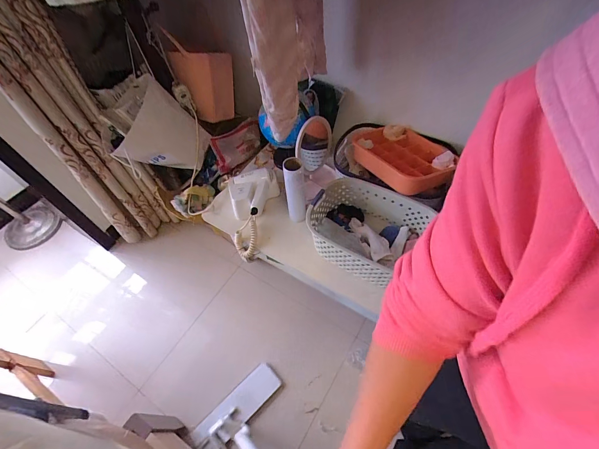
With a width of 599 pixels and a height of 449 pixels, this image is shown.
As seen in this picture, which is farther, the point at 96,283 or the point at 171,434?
the point at 96,283

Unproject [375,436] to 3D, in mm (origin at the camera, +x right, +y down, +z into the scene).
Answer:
(86, 239, 342)

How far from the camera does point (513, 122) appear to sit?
0.573 feet

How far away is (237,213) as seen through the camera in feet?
3.391

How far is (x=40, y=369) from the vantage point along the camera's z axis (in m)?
1.158

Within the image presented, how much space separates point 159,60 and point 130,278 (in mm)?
1759

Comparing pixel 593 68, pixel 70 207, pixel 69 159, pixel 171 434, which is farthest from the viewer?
pixel 70 207

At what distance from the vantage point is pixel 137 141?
1.036 m

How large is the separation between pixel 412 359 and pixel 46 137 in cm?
120.0

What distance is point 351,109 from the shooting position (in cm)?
130.2

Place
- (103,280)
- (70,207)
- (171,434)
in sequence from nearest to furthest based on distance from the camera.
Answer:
(171,434) → (70,207) → (103,280)

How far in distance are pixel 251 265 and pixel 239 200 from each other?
450 millimetres

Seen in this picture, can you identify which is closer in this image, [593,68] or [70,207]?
[593,68]

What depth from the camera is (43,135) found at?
960 millimetres

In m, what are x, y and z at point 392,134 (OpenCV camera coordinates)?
(0.325, -0.315, 1.059)

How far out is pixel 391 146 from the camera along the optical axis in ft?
3.315

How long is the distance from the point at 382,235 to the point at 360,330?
0.426m

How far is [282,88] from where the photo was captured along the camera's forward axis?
69.9 cm

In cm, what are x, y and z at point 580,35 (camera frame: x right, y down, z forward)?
(14.5, -9.8, 15.7)

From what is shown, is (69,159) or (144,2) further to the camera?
(69,159)

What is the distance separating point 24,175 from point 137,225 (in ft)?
1.452

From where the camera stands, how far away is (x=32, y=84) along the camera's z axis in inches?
34.43

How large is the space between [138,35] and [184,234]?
925 mm
